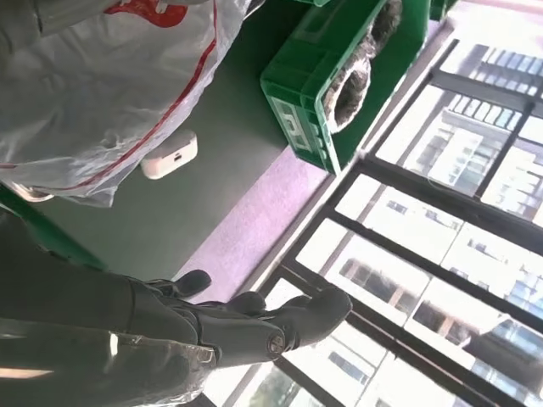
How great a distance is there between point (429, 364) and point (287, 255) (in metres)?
1.30

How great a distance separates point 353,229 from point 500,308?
1.17 meters

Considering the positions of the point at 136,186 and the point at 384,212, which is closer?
the point at 136,186

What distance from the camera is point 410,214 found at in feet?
10.26

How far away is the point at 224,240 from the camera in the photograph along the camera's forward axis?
7.487 feet

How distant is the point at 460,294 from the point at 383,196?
39.59 inches

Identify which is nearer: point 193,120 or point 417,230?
point 193,120

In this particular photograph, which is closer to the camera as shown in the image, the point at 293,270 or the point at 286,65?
the point at 286,65

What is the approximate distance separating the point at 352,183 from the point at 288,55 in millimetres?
2905

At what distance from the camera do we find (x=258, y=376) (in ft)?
8.86

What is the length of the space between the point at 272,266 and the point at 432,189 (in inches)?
59.03

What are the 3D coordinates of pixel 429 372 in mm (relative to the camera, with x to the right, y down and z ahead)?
(1058, 1136, 2482)

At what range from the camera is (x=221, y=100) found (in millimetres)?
571

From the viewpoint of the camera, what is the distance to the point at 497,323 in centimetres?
255.3

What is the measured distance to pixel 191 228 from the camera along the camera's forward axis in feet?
2.18

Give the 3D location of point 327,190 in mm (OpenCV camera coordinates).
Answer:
(472, -112, 3179)

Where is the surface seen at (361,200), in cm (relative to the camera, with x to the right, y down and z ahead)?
(80.0, -2.6, 330.9)

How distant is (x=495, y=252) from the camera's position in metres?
2.80

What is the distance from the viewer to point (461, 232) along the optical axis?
9.642ft

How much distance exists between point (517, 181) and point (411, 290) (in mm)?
1264

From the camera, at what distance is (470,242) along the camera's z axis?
2.89 metres
